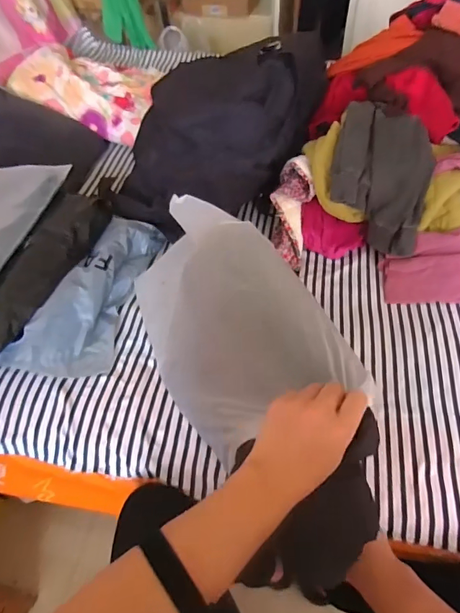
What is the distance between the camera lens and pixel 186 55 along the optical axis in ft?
4.78

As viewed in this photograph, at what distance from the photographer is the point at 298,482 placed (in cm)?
37.3

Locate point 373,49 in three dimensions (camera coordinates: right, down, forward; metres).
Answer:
(0.353, -0.634, 0.942)

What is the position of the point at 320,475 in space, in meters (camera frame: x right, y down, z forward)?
(0.087, 0.162, 0.380)

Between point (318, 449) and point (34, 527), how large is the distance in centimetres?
95.3

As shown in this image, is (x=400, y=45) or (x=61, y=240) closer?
(x=61, y=240)

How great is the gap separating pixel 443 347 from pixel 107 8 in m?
1.61

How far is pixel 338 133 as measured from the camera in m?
0.82

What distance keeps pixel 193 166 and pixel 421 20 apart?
66.9 cm

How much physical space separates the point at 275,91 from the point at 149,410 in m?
0.68

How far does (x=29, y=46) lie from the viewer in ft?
4.23

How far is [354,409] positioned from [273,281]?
0.839ft

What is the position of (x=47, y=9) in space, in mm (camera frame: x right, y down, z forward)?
(-610, -995, 1305)

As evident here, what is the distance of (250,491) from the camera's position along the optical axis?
363mm

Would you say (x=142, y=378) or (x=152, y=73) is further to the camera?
(x=152, y=73)

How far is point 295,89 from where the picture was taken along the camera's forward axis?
2.675ft

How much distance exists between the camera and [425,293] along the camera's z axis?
2.644 ft

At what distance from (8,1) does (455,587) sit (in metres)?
1.76

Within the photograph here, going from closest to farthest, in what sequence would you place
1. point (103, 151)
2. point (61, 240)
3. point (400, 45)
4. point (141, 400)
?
point (141, 400) < point (61, 240) < point (400, 45) < point (103, 151)

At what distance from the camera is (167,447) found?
2.167 feet

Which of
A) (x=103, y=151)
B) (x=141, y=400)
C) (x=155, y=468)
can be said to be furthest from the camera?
(x=103, y=151)

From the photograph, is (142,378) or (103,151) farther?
(103,151)

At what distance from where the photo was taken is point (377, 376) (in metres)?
0.72
